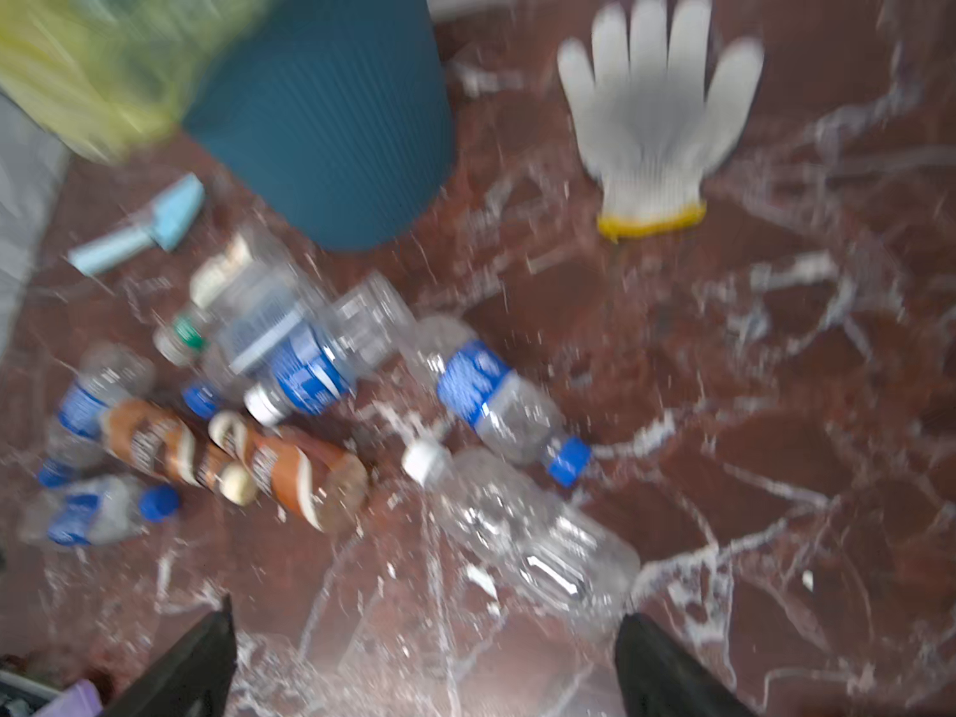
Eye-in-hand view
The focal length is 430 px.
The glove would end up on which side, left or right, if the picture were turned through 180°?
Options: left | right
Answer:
left
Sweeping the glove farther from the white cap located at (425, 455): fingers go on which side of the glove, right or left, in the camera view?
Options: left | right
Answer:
left
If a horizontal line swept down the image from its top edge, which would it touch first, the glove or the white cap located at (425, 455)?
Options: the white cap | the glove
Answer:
the glove
